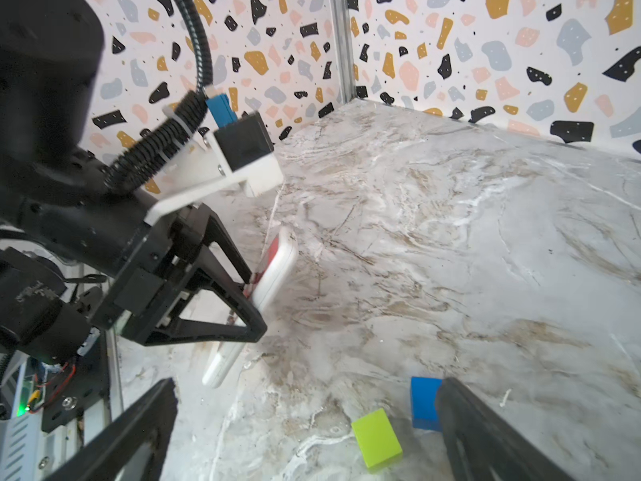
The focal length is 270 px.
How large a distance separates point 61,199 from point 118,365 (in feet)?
0.936

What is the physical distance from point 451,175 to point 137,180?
1.475 feet

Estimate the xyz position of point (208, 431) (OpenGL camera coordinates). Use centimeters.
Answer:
(-11.2, -17.7, -26.4)

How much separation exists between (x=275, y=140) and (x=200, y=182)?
0.627 meters

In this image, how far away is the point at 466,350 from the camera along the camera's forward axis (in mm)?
273

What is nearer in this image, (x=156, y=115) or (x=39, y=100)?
(x=39, y=100)

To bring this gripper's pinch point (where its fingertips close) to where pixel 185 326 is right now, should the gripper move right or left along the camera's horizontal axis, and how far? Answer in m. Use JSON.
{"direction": "left", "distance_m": 0.084}

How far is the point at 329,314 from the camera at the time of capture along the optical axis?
12.88 inches

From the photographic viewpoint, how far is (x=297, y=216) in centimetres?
46.7

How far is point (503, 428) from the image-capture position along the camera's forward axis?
0.236 feet

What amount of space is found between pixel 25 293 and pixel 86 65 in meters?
0.309

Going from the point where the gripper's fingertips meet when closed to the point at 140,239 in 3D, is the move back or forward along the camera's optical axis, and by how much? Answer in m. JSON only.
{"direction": "forward", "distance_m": 0.061}

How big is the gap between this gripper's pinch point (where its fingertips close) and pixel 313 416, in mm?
195

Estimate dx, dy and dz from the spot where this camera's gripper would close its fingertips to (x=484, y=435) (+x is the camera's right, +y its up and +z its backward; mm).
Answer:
(49, 2, 21)

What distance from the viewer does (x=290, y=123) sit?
0.760m

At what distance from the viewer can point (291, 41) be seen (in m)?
0.663

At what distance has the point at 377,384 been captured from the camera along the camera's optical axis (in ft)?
0.876

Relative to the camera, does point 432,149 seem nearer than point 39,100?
No

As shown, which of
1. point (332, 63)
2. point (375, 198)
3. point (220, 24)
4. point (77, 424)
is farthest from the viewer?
point (332, 63)

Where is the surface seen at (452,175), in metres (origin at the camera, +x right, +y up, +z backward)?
(0.218, 0.101, -0.459)

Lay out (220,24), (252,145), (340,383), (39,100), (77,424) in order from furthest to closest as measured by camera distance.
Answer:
(220,24) → (77,424) → (340,383) → (252,145) → (39,100)

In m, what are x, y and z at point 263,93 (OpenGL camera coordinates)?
(-0.147, 0.350, -0.678)

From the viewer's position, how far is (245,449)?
249 mm

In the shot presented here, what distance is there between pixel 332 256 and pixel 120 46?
543 millimetres

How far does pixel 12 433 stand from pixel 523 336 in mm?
568

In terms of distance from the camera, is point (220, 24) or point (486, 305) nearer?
point (486, 305)

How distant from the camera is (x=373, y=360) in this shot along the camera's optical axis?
0.926 feet
